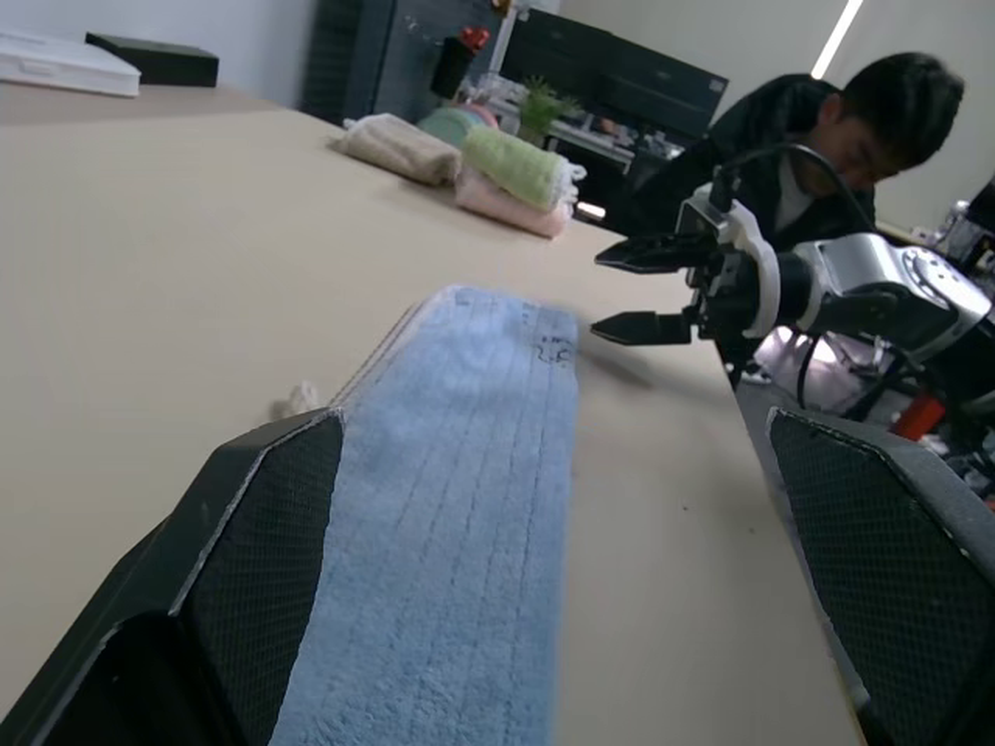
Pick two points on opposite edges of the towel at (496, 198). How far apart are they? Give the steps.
Actual size ~ 13.2 cm
Edges: (455, 183), (566, 225)
Apparent size = sqrt((566 - 455)**2 + (225 - 183)**2) = 119 px
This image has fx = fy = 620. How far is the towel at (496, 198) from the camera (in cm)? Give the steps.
Depth = focal length * actual size / apparent size = 620 * 13.2 / 119 = 68.8 cm
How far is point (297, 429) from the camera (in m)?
0.09
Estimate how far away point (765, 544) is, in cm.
30.0
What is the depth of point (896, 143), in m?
0.96
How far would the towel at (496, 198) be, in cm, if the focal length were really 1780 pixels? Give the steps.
Depth = focal length * actual size / apparent size = 1780 * 13.2 / 119 = 197.4 cm
